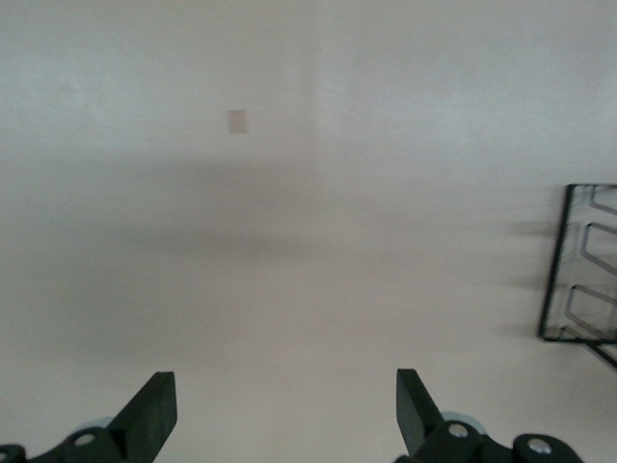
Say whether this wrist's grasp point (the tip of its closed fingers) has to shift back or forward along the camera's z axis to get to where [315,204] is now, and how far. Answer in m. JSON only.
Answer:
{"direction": "forward", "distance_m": 0.335}

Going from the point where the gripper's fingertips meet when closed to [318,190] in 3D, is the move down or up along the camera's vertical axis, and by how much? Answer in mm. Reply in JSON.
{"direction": "up", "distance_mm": 122}

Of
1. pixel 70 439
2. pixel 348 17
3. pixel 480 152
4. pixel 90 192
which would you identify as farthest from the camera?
pixel 90 192

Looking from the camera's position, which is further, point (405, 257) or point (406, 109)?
point (405, 257)

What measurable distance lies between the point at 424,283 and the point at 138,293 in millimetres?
413

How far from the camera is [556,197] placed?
48.5 centimetres

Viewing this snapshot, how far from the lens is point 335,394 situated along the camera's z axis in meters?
0.578

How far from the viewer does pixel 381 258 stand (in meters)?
0.516

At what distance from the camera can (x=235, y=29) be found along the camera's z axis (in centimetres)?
44.7

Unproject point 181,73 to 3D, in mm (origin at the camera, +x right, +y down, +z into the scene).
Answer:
(-162, -202, 463)

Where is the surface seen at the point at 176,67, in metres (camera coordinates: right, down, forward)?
(-0.167, -0.209, 0.461)

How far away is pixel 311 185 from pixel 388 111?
134 mm

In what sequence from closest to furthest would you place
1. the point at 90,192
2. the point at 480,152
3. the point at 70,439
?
the point at 70,439 → the point at 480,152 → the point at 90,192

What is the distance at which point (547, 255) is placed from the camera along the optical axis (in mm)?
506

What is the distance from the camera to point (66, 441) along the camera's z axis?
104 millimetres

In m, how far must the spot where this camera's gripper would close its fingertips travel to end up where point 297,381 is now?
0.441

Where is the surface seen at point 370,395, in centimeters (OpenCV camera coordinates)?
(9.2, 24.8, 57.6)

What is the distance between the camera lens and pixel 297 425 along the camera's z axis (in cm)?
59.6

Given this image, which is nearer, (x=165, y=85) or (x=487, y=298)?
(x=165, y=85)

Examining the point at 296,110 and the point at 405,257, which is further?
the point at 405,257

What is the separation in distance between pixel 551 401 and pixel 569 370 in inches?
2.25

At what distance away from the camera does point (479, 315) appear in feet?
1.750

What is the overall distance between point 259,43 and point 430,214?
1.000 feet

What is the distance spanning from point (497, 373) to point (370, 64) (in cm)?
47.7

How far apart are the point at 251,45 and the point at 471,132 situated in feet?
0.963

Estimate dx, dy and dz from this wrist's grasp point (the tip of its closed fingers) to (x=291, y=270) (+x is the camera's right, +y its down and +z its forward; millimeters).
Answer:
(-17, -13, 362)

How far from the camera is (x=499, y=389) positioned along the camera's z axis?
1.852ft
